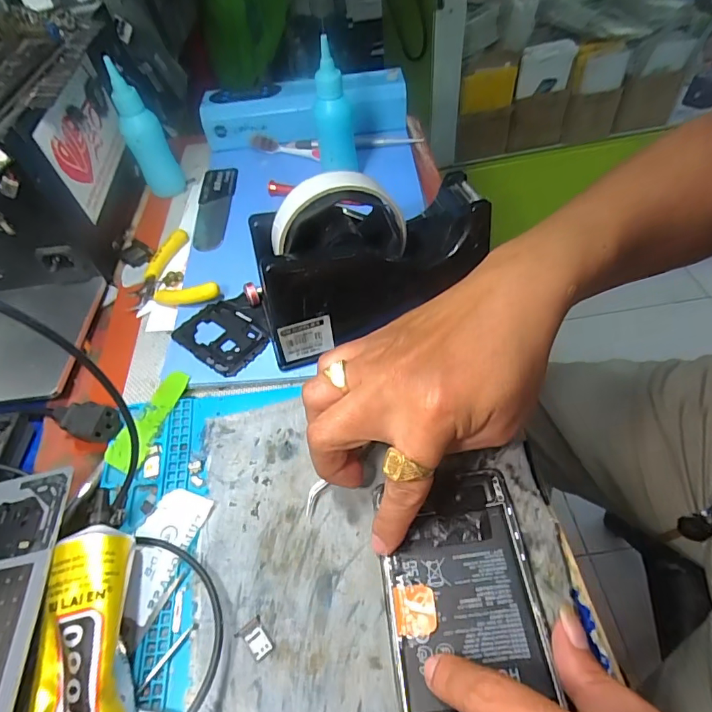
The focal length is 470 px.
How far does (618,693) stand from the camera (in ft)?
0.63

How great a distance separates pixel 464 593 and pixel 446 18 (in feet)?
3.15

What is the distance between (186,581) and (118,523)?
55mm

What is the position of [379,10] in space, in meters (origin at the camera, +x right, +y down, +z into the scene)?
(0.119, -1.780, 2.389)

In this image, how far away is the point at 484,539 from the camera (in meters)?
0.24

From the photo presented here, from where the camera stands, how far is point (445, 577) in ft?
0.78

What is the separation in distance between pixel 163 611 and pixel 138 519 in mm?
54

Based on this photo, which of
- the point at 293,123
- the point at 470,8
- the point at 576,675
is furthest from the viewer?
the point at 470,8

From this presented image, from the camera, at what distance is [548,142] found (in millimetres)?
1056

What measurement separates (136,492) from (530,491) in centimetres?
23.3

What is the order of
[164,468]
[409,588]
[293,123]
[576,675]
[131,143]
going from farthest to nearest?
[293,123], [131,143], [164,468], [409,588], [576,675]

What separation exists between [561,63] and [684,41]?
0.25m

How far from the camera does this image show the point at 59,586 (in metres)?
0.22

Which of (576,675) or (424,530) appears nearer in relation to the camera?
(576,675)

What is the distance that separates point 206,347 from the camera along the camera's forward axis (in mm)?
336

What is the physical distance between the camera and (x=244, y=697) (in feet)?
0.72

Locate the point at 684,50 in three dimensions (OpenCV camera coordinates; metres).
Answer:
(0.664, -0.619, 0.942)

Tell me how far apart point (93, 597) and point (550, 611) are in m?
0.22

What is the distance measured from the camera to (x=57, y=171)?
0.34 meters

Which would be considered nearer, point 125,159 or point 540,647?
point 540,647

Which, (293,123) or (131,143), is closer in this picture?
(131,143)

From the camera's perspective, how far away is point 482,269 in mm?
259

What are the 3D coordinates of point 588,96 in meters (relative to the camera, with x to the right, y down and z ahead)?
(0.491, -0.549, 0.985)
